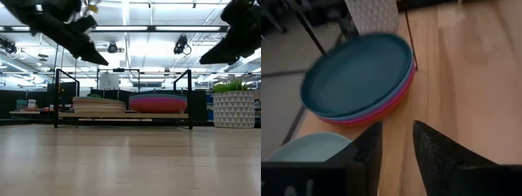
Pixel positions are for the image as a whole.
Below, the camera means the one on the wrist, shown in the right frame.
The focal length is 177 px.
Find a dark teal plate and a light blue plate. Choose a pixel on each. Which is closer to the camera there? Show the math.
Dark teal plate: at (356, 73), depth ≈ 32.0 cm
Light blue plate: at (307, 148), depth ≈ 25.5 cm
Depths: 25.5 < 32.0
Answer: light blue plate
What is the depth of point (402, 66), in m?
0.280
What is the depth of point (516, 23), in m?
0.371
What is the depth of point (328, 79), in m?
0.317
